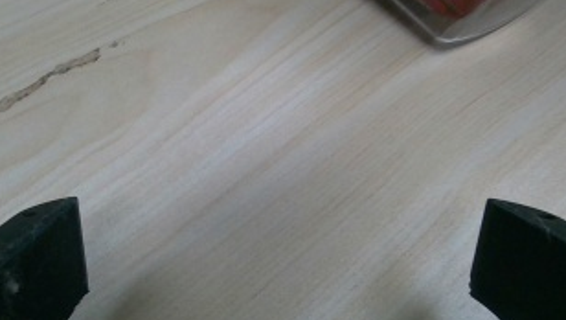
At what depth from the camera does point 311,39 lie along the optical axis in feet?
0.50

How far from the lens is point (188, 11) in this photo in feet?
0.51

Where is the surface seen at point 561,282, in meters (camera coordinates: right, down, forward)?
(0.047, 0.021, 0.072)

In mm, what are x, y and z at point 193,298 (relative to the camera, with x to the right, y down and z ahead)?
(-24, 37, 103)

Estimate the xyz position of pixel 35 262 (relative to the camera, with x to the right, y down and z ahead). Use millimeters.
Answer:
(-43, 18, 64)

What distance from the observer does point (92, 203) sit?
0.11 m

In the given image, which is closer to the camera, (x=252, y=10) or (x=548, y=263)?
(x=548, y=263)

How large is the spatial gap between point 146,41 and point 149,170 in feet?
0.18

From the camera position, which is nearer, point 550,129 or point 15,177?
point 15,177

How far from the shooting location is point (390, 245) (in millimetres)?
116

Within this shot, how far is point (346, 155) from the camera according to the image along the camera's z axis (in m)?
0.13

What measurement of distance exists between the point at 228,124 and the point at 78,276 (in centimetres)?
6.9

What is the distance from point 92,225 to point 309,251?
63mm

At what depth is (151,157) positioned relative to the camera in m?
0.12

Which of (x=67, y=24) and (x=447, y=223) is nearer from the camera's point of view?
(x=447, y=223)

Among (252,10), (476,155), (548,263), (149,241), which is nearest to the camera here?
(548,263)

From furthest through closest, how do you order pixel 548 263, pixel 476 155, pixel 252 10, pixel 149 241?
1. pixel 252 10
2. pixel 476 155
3. pixel 149 241
4. pixel 548 263

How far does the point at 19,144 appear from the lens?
0.393ft

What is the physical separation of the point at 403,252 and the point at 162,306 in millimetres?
68

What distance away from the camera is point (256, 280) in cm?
10.7

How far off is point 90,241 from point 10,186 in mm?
33

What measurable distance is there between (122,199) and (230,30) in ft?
0.25

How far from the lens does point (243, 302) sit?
104mm
